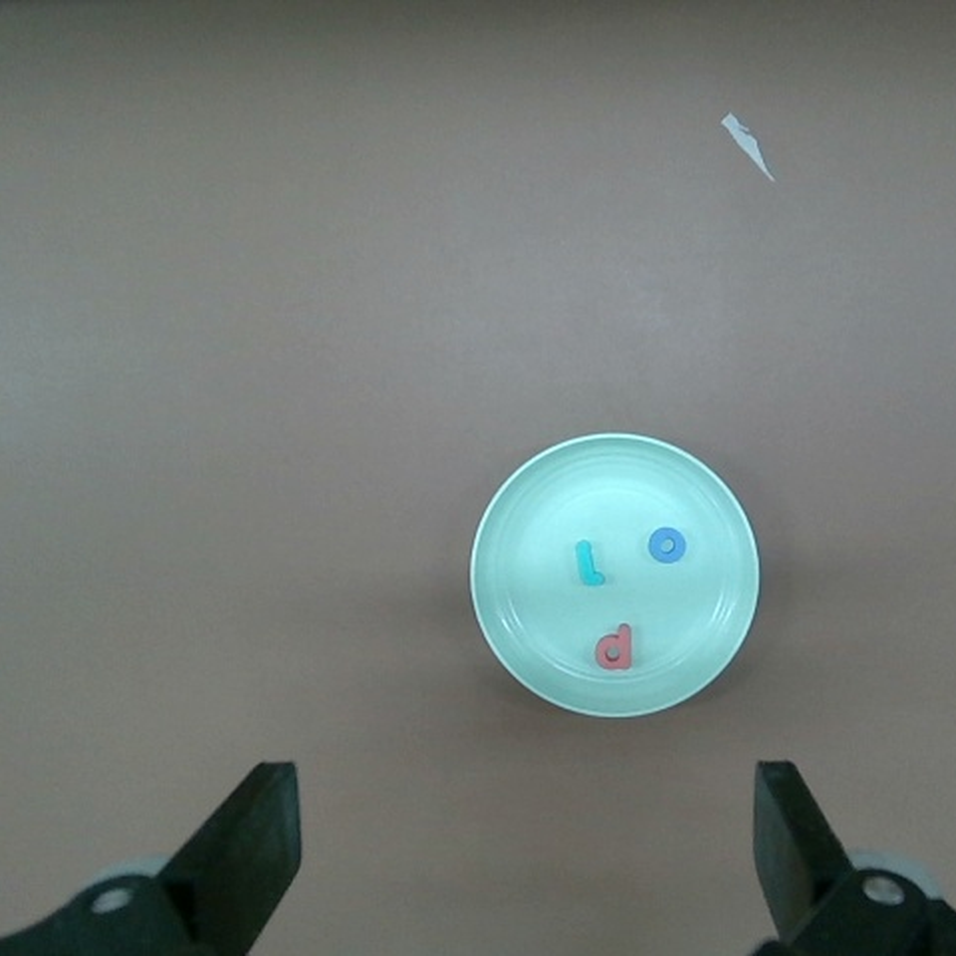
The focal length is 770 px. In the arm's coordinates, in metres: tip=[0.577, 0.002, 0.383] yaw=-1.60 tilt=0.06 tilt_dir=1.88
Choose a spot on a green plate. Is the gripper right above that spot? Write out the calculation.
Green plate: at (614, 566)
Going straight down, the gripper lands at: (592, 516)
Gap right in the picture ≈ 0.015 m
Gap up in the picture ≈ -0.036 m
Picture right, in the arm's axes = (cos(yaw), sin(yaw)) = (cos(-1.60), sin(-1.60)) = (-0.029, -1.000)
Picture up, in the arm's axes = (-sin(yaw), cos(yaw)) = (1.000, -0.029)
Move = gap right * picture right + gap up * picture up = 0.015 * (-0.029, -1.000) + (-0.036) * (1.000, -0.029) = (-0.036, -0.014) m
New position = tip + move = (0.577, 0.002) + (-0.036, -0.014) = (0.541, -0.012) m
Length of the move = sqrt((-0.036)^2 + (-0.014)^2) = 0.039 m
Lined up (within 0.02 m)? 0.039 >= 0.02, so no
